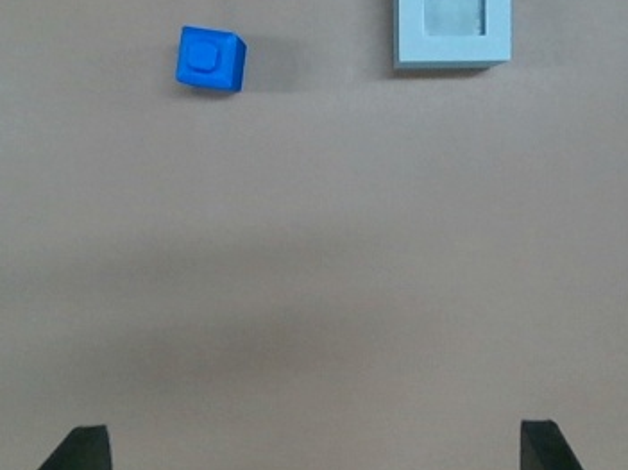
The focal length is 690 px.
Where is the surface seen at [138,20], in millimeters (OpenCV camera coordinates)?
(-158, -196, 625)

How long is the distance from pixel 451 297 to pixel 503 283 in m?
0.051

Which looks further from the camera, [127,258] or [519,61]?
[127,258]

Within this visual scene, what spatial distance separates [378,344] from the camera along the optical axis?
25.92 inches

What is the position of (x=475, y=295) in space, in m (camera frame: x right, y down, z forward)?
(0.152, 0.057, 0.647)

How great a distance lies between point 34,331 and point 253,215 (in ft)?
0.764

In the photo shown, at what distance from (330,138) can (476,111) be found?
13.8 cm

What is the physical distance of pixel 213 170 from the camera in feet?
2.106

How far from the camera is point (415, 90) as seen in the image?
0.621 meters

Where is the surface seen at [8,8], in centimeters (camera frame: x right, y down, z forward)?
(-27.6, -20.7, 62.9)

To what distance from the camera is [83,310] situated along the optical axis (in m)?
0.667

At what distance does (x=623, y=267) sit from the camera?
0.635 m

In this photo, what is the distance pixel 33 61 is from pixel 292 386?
1.261 feet

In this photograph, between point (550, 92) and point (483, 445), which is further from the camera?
point (483, 445)

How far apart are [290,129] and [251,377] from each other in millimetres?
237

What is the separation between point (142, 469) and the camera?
688mm

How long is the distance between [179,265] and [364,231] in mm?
174

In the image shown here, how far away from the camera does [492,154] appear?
0.626 meters

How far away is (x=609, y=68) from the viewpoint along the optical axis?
60.8cm

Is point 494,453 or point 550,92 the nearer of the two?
point 550,92

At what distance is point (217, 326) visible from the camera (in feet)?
2.176
